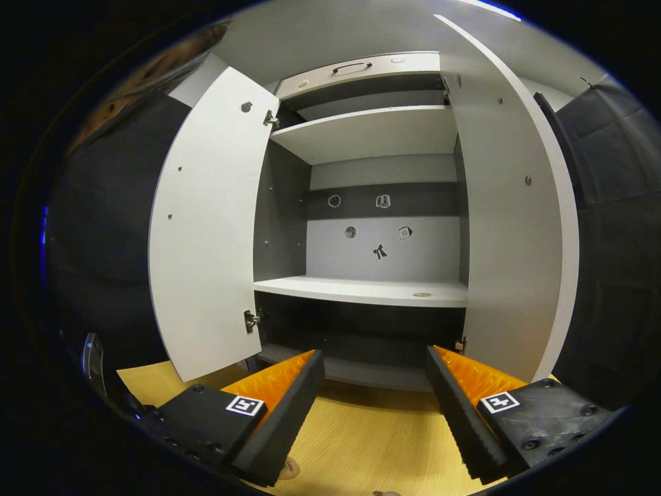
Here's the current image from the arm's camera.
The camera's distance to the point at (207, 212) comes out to 39.5 cm.
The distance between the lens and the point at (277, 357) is 54.2 cm.
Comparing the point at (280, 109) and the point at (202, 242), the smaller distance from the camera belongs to the point at (202, 242).
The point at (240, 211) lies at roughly 47.7 cm from the camera.
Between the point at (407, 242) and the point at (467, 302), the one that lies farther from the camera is the point at (407, 242).
